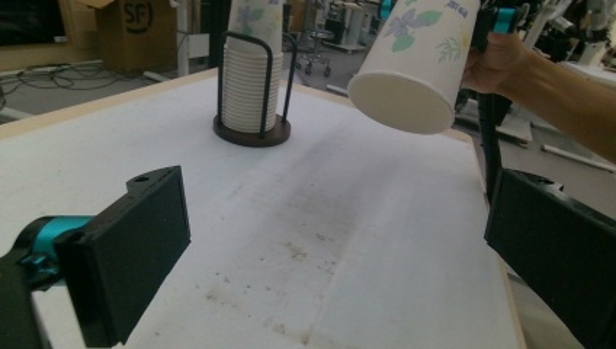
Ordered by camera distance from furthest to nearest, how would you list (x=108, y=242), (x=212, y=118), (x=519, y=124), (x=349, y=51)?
1. (x=349, y=51)
2. (x=519, y=124)
3. (x=212, y=118)
4. (x=108, y=242)

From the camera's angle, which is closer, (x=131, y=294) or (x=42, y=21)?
(x=131, y=294)

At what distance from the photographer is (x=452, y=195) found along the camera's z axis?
1.288 feet

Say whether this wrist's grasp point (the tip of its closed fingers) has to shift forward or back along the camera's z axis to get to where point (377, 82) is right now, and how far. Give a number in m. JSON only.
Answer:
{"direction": "forward", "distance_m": 0.071}

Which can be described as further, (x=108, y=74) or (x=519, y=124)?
(x=519, y=124)

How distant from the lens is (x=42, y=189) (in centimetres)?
27.2

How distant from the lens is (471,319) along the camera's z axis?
0.236m

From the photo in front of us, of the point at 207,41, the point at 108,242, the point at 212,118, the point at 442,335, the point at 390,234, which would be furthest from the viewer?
the point at 207,41

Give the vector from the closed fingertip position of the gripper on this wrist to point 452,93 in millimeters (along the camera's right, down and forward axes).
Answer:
(72, -53, 64)

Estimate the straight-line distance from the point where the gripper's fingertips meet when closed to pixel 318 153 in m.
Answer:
0.312

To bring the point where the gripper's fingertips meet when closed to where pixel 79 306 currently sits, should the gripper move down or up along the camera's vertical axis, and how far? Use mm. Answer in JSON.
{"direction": "down", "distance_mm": 18}

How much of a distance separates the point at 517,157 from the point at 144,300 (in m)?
3.075

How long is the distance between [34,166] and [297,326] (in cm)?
28.8

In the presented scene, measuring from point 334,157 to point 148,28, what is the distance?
242.3cm

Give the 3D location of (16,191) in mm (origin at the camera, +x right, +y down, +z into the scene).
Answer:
(-246, 14, 264)

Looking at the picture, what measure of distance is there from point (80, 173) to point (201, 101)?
0.243m

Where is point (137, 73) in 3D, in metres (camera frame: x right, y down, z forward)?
(-1.278, -0.755, 2.343)

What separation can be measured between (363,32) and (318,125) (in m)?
5.025

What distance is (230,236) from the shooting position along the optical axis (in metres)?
0.265

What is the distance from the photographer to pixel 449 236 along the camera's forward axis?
1.049ft

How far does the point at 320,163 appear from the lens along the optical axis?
401mm

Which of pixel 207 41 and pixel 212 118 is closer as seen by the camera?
pixel 212 118

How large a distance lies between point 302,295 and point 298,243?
2.10 inches

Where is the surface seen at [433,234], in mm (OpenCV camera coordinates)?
(127, 61, 318)

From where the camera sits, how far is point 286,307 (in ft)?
0.711

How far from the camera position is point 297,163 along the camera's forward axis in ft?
1.279

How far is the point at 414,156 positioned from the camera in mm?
476
